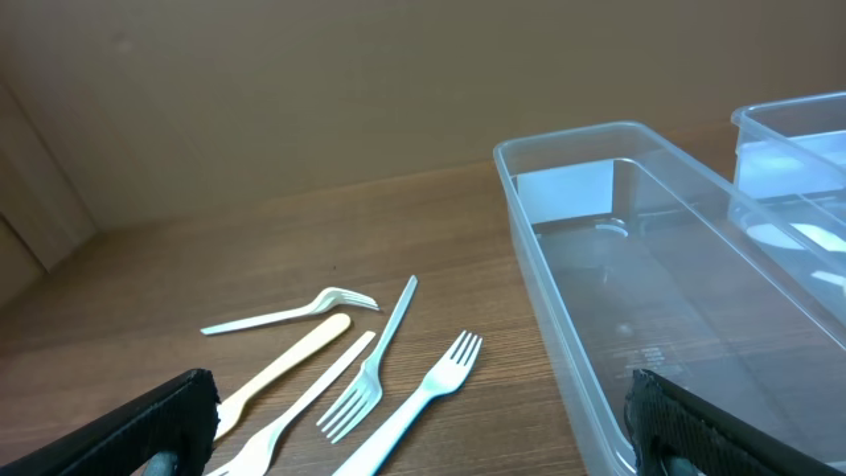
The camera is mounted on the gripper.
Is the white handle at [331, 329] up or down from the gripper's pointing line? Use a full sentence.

For pointing at the white handle at [331, 329], the required vertical shift in the tool frame is down.

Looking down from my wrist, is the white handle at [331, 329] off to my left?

yes

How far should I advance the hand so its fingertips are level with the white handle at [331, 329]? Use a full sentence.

The along-axis distance from the fingertips to the white handle at [331, 329] works out to 0.223 meters.

